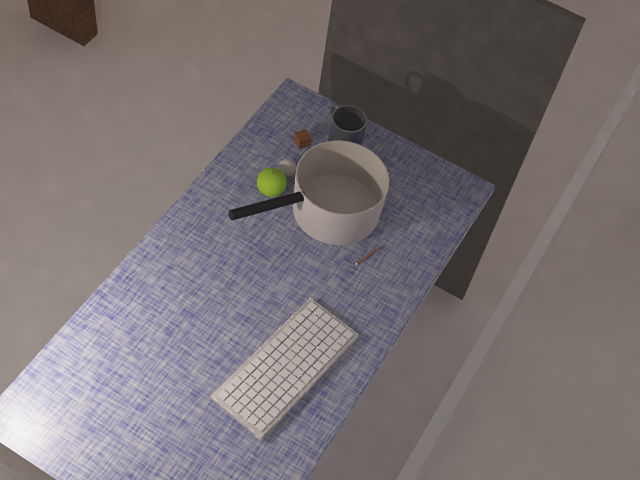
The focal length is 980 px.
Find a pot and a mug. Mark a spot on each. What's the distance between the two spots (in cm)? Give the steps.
Pot: pixel (333, 189), depth ≈ 218.4 cm
Mug: pixel (347, 123), depth ≈ 225.8 cm
Difference in the image plane ≈ 16.0 cm
Depth difference = 225.8 − 218.4 = 7.4 cm
Total distance = √(difference in the image plane² + depth difference²) = √(16.0² + 7.4²) = 17.6 cm
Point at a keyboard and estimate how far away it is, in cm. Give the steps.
Pixel: (284, 368)
Opposite edges: (262, 345), (309, 389)
Size in the image = √((309 − 262)² + (389 − 345)²) = 64 px
Actual size ≈ 12.8 cm
Distance from the camera = focal length × actual size ÷ size in the image = 980 × 12.8 ÷ 64 = 196.0 cm
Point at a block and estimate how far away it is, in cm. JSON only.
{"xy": [302, 138], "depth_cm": 222.7}
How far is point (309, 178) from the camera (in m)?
2.186
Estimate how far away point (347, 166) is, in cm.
218.3
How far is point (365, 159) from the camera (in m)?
2.141
